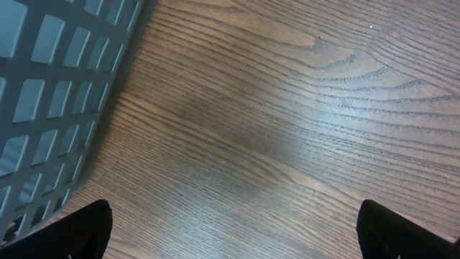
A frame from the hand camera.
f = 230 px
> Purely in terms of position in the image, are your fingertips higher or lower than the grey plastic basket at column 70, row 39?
In the image, the fingertips appear lower than the grey plastic basket at column 70, row 39.
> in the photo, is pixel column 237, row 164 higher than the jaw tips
Yes.
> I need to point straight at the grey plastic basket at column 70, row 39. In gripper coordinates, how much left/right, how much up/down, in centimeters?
To center the grey plastic basket at column 70, row 39 on the tool axis, the gripper moves 9.9 cm to the left and 6.0 cm up.
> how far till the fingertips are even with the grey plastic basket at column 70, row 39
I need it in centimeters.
About 8.3 cm, forward only.
